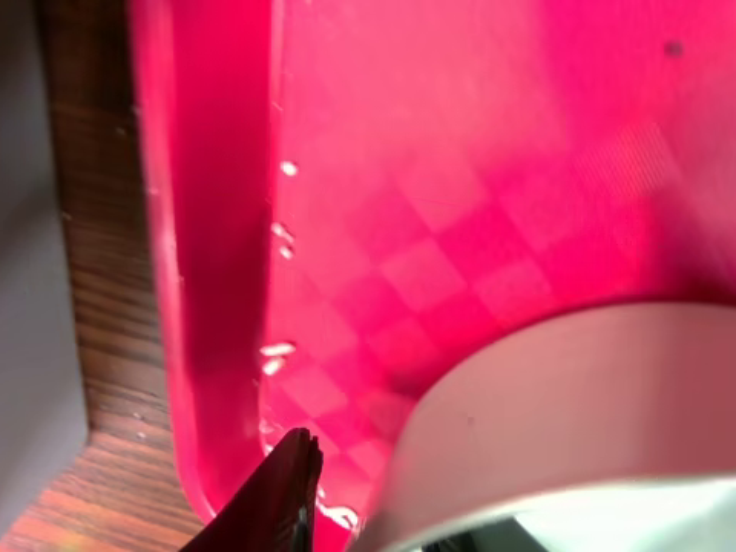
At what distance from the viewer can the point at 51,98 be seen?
0.089 meters

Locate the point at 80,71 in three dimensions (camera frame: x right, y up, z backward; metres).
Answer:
(-0.050, 0.035, -0.085)

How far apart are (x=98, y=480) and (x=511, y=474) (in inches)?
5.41

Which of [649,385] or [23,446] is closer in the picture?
[649,385]

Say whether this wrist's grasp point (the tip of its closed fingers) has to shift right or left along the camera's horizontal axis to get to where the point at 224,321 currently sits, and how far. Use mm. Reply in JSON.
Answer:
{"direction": "left", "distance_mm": 28}

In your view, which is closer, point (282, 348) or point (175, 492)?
point (282, 348)

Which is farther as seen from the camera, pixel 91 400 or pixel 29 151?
pixel 91 400

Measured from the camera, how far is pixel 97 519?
16.3 centimetres

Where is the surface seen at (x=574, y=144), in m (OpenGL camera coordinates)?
(0.031, 0.020, -0.074)

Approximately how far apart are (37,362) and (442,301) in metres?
0.090

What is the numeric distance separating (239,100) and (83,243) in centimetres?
5.2

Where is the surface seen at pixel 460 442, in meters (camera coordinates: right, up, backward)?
(0.014, -0.025, -0.076)

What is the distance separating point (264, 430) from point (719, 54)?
11.2 cm

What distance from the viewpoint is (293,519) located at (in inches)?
2.86

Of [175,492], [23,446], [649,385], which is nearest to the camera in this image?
[649,385]

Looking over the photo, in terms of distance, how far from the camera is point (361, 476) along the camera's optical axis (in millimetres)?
121

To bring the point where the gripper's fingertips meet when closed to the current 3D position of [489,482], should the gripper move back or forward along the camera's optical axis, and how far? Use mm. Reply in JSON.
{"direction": "back", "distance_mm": 31}

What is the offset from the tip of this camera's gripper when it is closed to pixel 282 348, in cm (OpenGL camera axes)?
(-1.7, 1.9, -1.0)

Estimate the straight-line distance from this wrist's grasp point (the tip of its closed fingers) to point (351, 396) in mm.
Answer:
15

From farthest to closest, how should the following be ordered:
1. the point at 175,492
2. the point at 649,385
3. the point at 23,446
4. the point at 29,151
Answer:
the point at 175,492 > the point at 23,446 > the point at 29,151 > the point at 649,385

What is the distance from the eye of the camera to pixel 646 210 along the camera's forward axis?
0.250 feet

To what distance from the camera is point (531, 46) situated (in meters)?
0.070

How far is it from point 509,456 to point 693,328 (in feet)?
0.112

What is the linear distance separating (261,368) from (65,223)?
0.051 m

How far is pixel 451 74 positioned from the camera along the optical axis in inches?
2.91

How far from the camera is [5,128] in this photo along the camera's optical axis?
0.275ft

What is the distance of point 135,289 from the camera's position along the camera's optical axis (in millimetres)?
108
